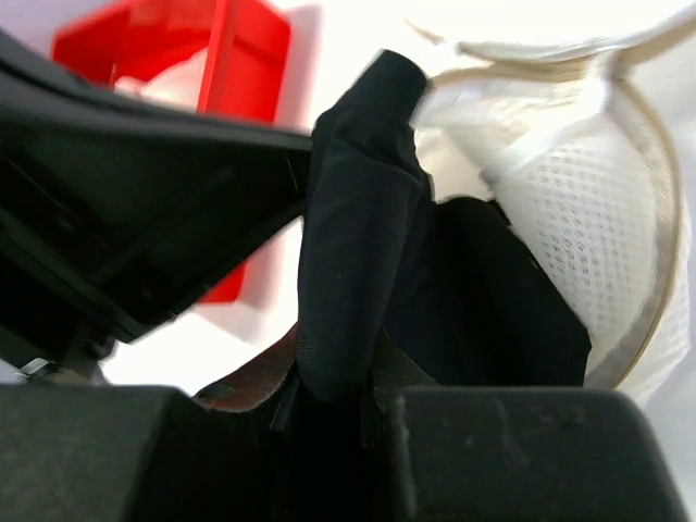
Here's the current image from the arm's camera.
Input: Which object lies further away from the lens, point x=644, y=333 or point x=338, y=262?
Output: Point x=644, y=333
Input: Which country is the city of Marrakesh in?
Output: Marrakesh is in Morocco.
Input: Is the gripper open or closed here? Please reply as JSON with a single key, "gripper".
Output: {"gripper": "closed"}
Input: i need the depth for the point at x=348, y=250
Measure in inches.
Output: 3.6in
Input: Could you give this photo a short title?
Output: Gripper pinching dark fabric
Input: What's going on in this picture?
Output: A black gripper is holding a folded piece of black cloth above a white surface, with a white mesh item with beige edging and a red plastic container nearby.
